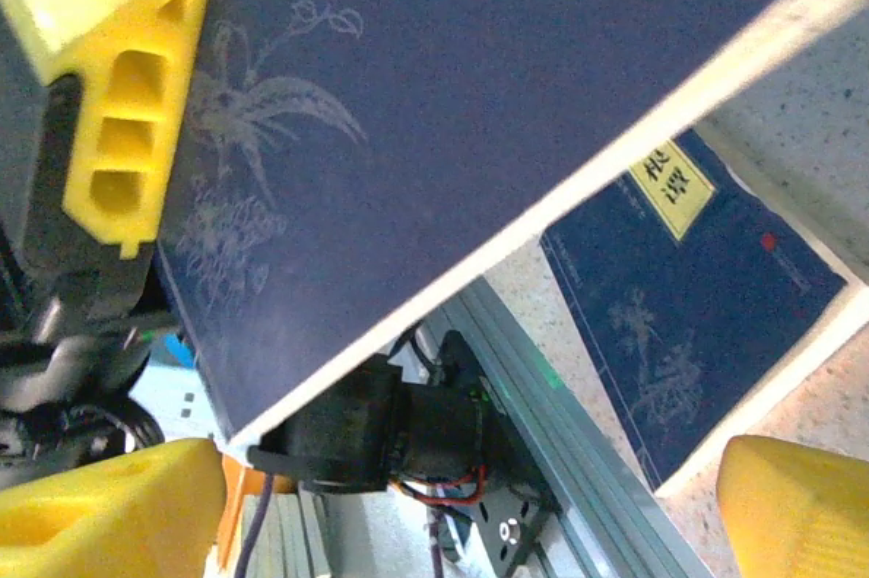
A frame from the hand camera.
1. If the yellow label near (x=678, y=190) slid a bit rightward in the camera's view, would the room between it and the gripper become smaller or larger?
larger
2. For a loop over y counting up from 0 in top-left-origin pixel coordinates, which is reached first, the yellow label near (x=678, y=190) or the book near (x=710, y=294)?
the yellow label
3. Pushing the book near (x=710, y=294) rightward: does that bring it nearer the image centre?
no
